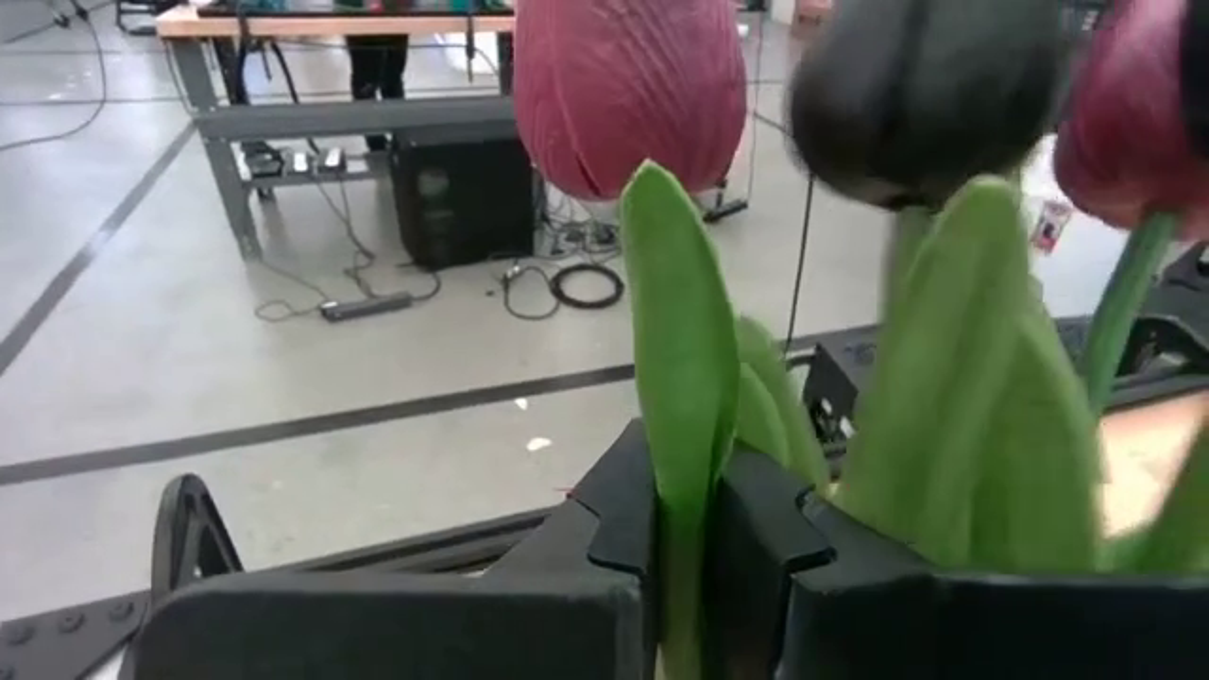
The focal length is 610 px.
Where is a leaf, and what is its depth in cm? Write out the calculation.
Position in the image: (686, 356)
Edges: (644, 422), (734, 414)
Size in pixels = sqrt((734 - 644)^2 + (422 - 414)^2) = 90 px
Physical size ≈ 1.2 cm
Distance from the camera = focal length * physical size / size in pixels = 610 * 1.2 / 90 = 8.1 cm
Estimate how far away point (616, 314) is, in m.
2.171
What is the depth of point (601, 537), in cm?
6.4
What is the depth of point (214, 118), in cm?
207.6
